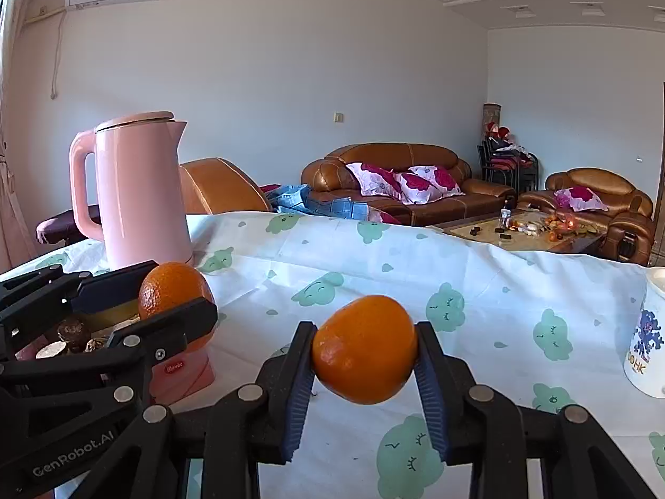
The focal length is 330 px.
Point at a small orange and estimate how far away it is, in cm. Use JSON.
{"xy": [365, 346], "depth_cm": 9.5}
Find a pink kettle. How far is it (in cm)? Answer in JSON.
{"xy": [139, 189], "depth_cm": 33.9}
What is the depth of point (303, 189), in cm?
148.3
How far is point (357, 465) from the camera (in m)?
0.164
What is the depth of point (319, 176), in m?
2.563
